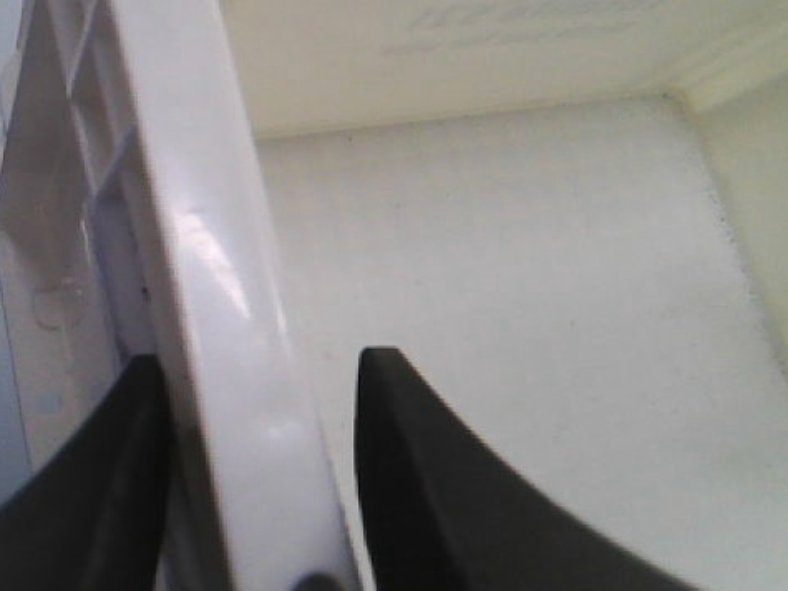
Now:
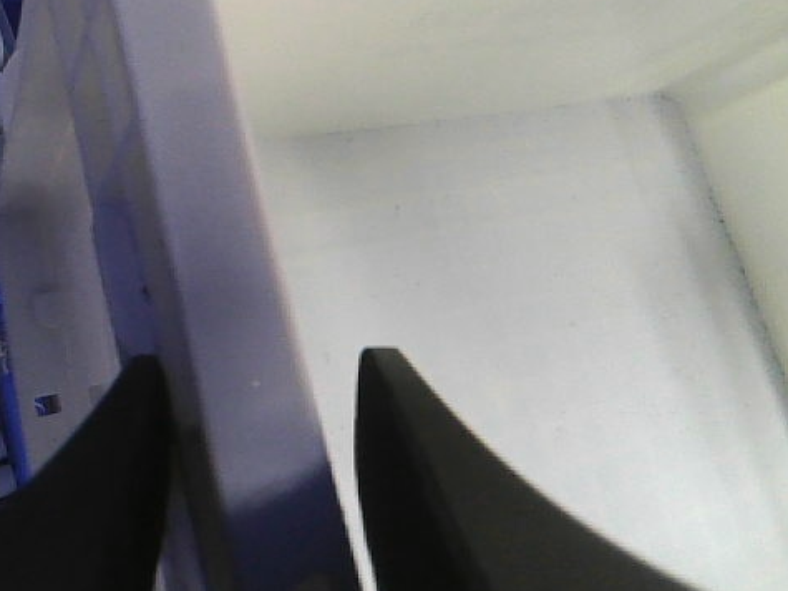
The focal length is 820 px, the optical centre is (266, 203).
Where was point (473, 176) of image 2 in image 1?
[476, 175]
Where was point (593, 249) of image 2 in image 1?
[596, 249]
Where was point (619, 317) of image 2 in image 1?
[623, 318]
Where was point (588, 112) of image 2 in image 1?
[591, 110]
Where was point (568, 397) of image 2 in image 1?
[571, 398]
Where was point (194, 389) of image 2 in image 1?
moved
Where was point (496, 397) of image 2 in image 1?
[499, 398]
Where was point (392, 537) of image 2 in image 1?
on the gripper
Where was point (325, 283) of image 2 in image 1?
[327, 282]
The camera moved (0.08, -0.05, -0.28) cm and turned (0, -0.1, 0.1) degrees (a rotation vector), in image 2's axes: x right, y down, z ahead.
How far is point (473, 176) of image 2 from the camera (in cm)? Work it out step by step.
Same point in image 1: (476, 175)
Lens distortion: small
Without the rotation = (476, 175) rotated by (0, 0.1, -0.1) degrees = (477, 175)
Shift in x = 477 - 473 = 4 px, too small to triangulate
Estimated depth ~ 37.1 cm
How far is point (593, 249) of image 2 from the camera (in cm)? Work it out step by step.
Same point in image 1: (596, 249)
Lens distortion: small
Without the rotation = (596, 249) rotated by (0, 0.1, -0.1) degrees = (598, 248)
Shift in x = 598 - 593 = 5 px, too small to triangulate
Estimated depth ~ 38.6 cm
